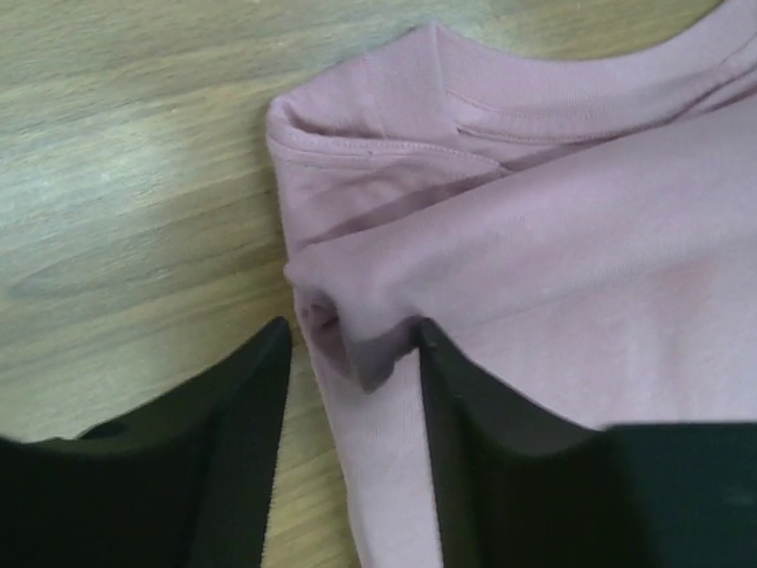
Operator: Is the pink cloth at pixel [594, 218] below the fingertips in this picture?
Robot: no
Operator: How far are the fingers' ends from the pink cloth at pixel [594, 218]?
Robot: 8.6 centimeters
